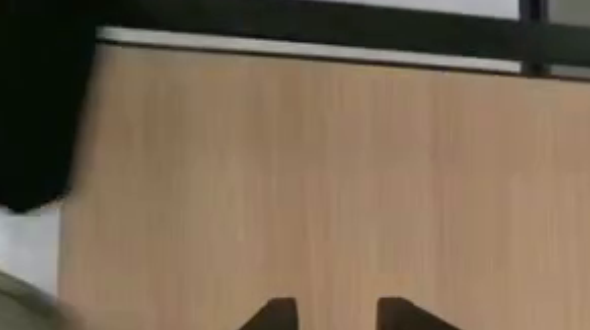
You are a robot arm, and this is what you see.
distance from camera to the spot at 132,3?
About 14.4 centimetres
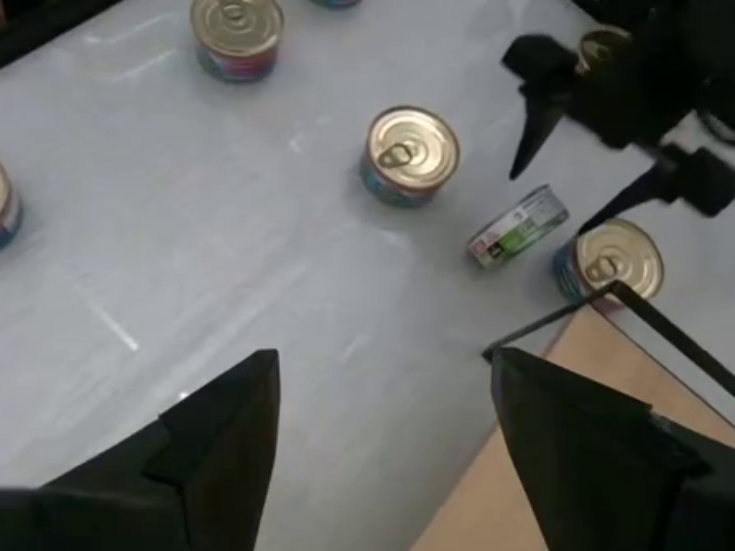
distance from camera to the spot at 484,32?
About 61.5 centimetres
